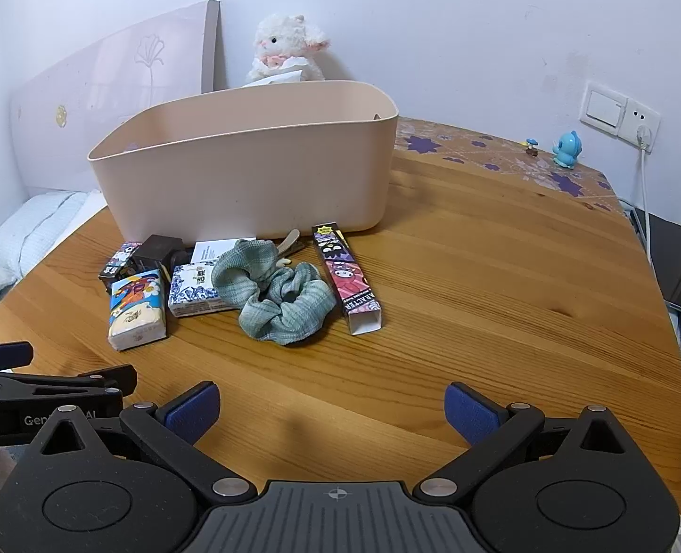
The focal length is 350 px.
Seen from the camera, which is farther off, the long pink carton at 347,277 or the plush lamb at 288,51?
the plush lamb
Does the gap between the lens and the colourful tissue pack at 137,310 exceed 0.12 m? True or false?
true
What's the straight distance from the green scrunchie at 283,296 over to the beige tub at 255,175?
roughly 0.103 m
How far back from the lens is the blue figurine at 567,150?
roughly 0.513 m
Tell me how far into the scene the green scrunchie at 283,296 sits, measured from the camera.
roughly 0.263 m
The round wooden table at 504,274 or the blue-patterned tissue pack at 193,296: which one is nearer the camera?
the blue-patterned tissue pack
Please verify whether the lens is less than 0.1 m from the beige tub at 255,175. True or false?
false
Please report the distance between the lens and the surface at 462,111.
roughly 0.619 m
